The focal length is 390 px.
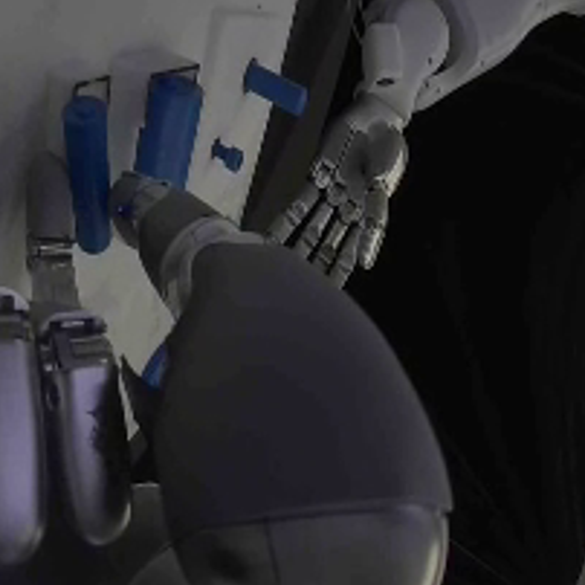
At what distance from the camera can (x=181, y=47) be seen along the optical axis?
17.5 cm

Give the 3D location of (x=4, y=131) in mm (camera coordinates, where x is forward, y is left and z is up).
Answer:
(94, 88, 42)

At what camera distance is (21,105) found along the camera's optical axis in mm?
98

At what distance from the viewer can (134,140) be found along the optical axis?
147 millimetres

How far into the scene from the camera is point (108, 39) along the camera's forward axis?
0.125 m

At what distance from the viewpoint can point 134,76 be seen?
13.1 centimetres

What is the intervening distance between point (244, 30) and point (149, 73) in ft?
0.383

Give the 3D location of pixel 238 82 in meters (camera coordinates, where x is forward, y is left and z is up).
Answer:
(0.250, 0.031, 0.114)

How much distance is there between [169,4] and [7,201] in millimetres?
104

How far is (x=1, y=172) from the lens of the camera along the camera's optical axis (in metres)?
0.100

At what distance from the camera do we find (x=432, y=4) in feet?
1.318

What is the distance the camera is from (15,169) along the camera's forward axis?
10.5 centimetres

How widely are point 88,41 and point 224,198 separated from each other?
0.209 m

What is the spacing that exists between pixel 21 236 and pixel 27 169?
0.023 metres

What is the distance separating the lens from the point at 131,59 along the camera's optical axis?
5.64 inches

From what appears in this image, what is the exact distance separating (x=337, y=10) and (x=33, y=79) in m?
0.499

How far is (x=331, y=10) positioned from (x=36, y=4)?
17.92 inches

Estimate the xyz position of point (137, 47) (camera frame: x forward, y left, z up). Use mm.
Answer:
(144, 61, 85)
